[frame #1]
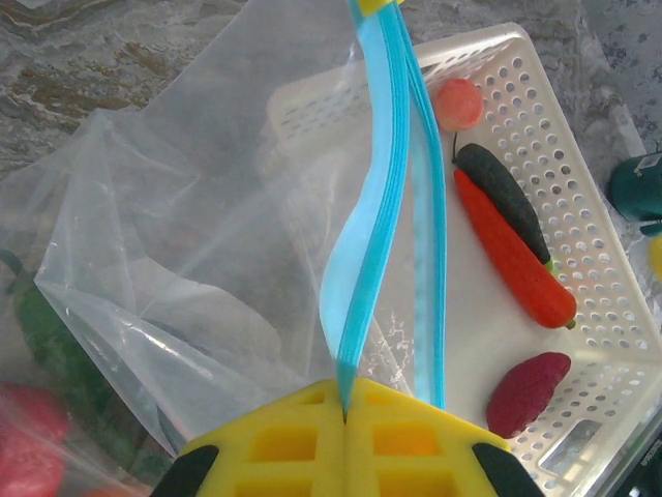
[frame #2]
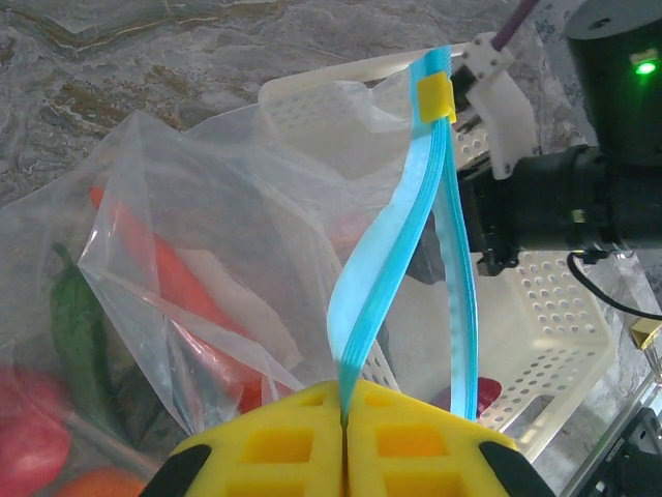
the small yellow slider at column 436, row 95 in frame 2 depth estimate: 12 cm
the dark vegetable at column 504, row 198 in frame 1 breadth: 3 cm
